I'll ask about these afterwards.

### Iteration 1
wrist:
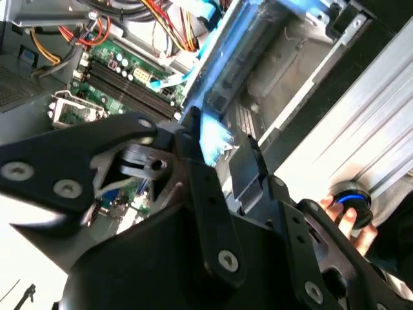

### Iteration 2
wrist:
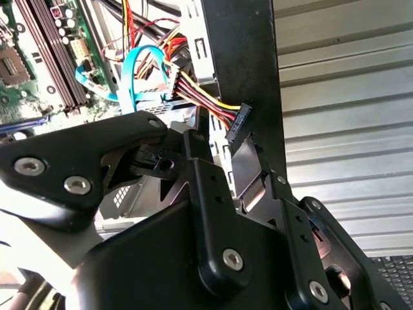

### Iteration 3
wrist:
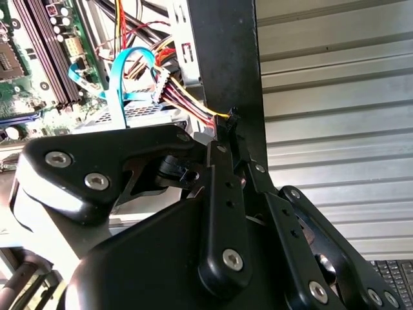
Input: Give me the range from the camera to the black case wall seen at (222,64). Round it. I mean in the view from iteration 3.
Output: approximately 15 cm
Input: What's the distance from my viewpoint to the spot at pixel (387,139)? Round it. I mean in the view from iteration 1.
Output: approximately 38 cm
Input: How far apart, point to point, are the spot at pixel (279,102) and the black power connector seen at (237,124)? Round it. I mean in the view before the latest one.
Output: approximately 3 cm
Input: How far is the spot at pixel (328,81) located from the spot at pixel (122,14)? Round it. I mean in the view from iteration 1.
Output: approximately 23 cm
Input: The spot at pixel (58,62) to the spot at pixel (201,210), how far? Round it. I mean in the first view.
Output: approximately 35 cm
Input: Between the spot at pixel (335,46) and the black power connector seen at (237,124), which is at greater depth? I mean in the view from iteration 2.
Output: the spot at pixel (335,46)
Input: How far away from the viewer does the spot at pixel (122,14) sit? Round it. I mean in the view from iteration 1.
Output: approximately 28 cm
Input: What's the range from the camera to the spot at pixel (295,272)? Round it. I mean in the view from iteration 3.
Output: approximately 7 cm
